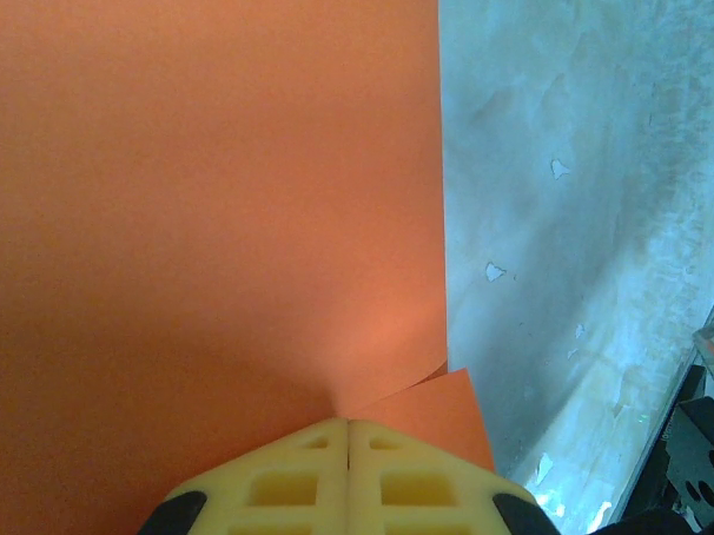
pixel (581, 483) distance from lens - 22 centimetres.
pixel (97, 282) depth - 6 centimetres.
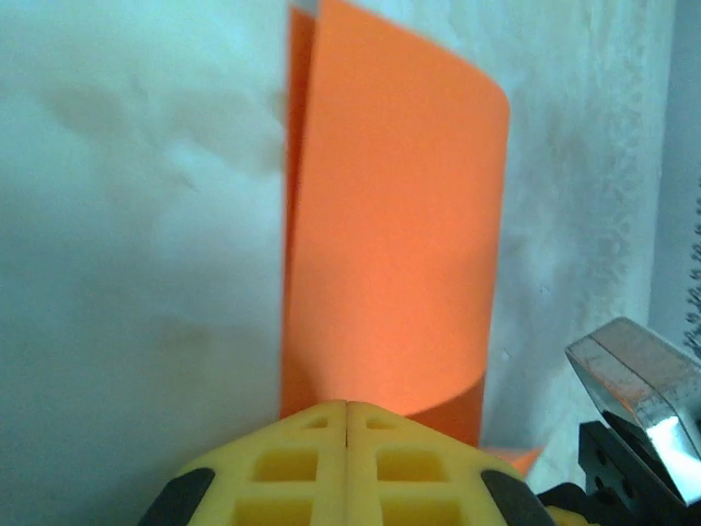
pixel (507, 295) distance from lens - 18 centimetres.
pixel (577, 107) depth - 23 centimetres.
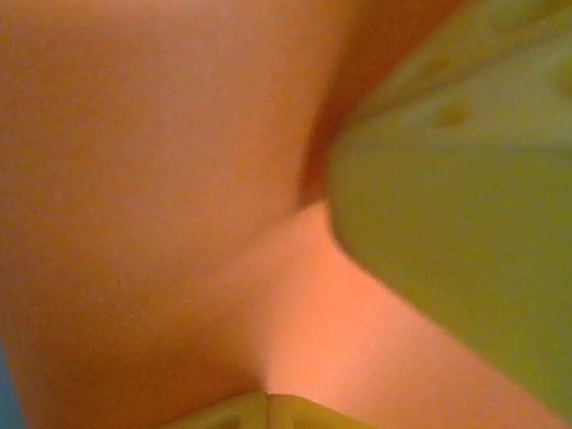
pixel (54, 241) distance from lens - 6 centimetres.
pixel (111, 366) depth - 7 centimetres.
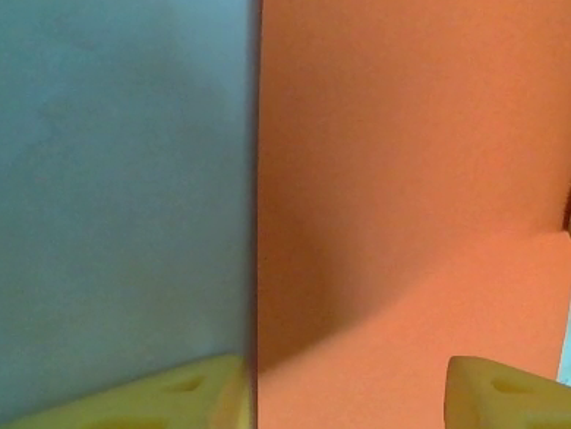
pixel (328, 132) distance from lens - 9 centimetres.
pixel (148, 68) depth - 7 centimetres.
